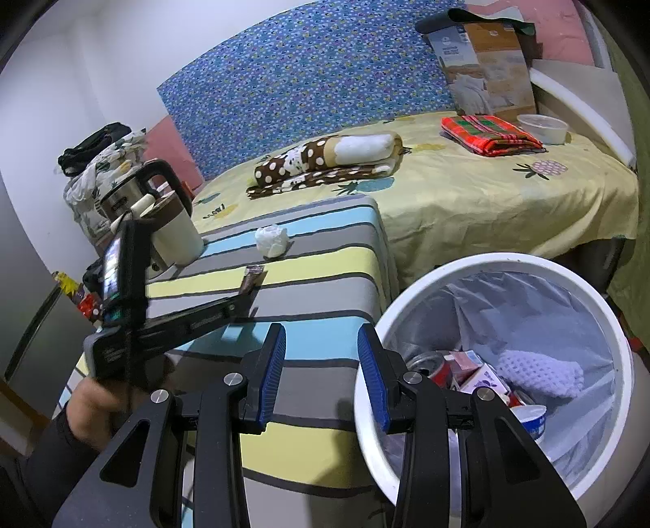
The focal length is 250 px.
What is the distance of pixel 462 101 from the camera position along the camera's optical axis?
86.5cm

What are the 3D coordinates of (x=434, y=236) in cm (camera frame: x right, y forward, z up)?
(24.2, 47.5, 7.0)

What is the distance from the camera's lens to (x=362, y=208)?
1.200 ft

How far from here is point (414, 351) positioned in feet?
0.752

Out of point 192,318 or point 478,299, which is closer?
point 192,318

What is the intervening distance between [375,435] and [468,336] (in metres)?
0.184

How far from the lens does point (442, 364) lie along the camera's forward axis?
0.191 meters

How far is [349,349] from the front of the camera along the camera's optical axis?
197 mm

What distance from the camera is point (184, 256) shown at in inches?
17.14

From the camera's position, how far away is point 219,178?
136.8 centimetres

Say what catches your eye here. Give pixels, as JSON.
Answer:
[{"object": "bin", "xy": [601, 321]}]

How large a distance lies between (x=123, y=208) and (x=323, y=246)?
1.381ft

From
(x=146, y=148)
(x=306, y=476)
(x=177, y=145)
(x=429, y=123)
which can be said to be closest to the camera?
(x=306, y=476)

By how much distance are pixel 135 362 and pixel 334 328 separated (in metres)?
0.164

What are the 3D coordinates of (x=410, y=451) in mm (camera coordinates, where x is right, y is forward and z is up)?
(24, 50, -47)

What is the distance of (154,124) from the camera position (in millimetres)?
1193

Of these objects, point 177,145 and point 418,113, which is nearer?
point 418,113

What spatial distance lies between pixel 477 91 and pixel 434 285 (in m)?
1.072
